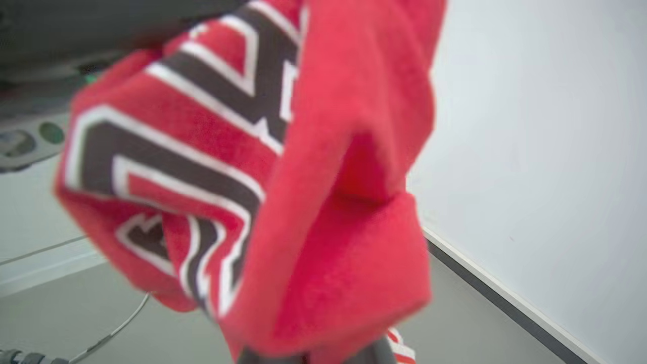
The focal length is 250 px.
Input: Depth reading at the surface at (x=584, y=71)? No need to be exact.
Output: 38 cm.
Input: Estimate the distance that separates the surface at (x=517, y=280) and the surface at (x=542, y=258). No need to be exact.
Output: 10 cm.
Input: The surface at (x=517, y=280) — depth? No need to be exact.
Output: 59 cm.
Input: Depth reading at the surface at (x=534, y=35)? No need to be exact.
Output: 43 cm.
